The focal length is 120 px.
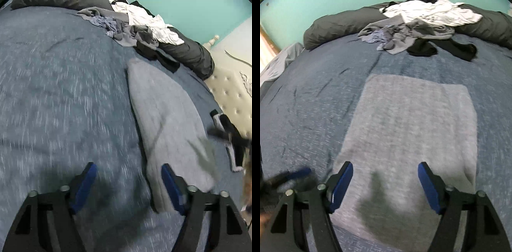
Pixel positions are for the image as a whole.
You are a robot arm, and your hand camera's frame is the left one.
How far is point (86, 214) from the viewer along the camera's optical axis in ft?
0.343

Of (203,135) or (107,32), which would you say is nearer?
(203,135)

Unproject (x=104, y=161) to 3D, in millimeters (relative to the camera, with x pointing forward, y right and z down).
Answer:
(150, -28, 46)

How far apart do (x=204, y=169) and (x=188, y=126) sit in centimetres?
10.0

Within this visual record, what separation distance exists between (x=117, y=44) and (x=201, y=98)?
0.582 m

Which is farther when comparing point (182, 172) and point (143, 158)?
point (143, 158)

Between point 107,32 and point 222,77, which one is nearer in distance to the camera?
point 107,32

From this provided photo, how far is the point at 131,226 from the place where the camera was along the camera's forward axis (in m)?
0.119

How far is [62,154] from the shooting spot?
0.405 feet

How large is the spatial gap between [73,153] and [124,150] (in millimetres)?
76

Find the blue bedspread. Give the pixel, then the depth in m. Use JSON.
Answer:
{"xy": [50, 97], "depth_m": 0.143}

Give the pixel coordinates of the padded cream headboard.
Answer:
(240, 93)

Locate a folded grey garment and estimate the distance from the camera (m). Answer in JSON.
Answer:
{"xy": [168, 120], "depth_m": 0.198}

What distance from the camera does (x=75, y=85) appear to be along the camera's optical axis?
0.579 feet

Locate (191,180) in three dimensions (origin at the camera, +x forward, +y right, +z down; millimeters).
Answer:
(154, 103, 84)

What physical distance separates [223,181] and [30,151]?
1.816 ft

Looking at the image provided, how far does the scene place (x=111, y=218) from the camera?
0.115m

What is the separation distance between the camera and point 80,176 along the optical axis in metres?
0.084

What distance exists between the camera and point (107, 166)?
14.9 cm

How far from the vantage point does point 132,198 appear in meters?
0.144
